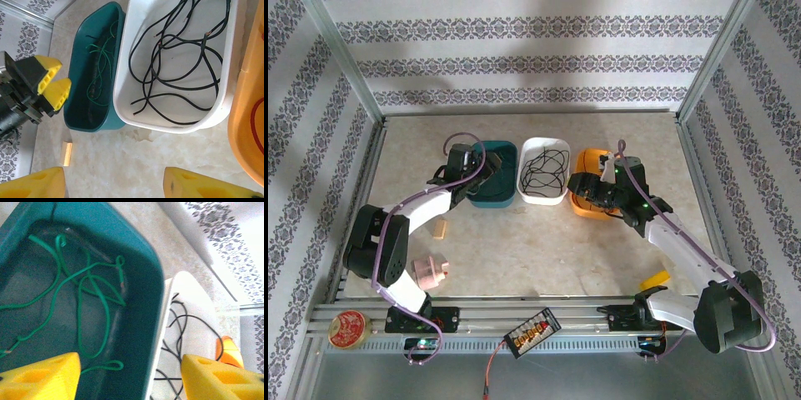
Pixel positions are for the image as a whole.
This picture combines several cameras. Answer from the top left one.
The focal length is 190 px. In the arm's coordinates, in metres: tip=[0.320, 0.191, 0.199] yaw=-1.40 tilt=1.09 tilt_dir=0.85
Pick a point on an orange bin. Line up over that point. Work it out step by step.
Orange bin: at (254, 82)
Spot straight below the gripper: (244, 169)
Offset right in the image ≈ 0.037 m
Offset up in the image ≈ 0.077 m
Image right, in the arm's axes = (cos(yaw), sin(yaw)) = (cos(-1.40), sin(-1.40)) = (0.170, -0.985)
Image up, in the arm's axes = (-sin(yaw), cos(yaw)) = (0.985, 0.170)
Move = offset right · image right + offset up · image up = 0.037 · (0.170, -0.985) + 0.077 · (0.985, 0.170) = (0.082, -0.023) m
Goal = tip + move = (0.320, 0.191) + (0.082, -0.023) = (0.402, 0.168) m
Length of the move = √(0.082² + (-0.023)²) = 0.085 m
Already lined up (within 0.02 m)? 0.085 ≥ 0.02, so no
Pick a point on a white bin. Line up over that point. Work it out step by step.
White bin: at (124, 73)
Spot straight below the gripper: (244, 169)
Offset right in the image ≈ -0.124 m
Offset up in the image ≈ 0.145 m
Image right, in the arm's axes = (cos(yaw), sin(yaw)) = (cos(-1.40), sin(-1.40)) = (0.170, -0.985)
Image up, in the arm's axes = (-sin(yaw), cos(yaw)) = (0.985, 0.170)
Move = offset right · image right + offset up · image up = -0.124 · (0.170, -0.985) + 0.145 · (0.985, 0.170) = (0.122, 0.147) m
Goal = tip + move = (0.320, 0.191) + (0.122, 0.147) = (0.442, 0.338) m
Length of the move = √(0.122² + 0.147²) = 0.191 m
Already lined up (within 0.02 m)? 0.191 ≥ 0.02, so no
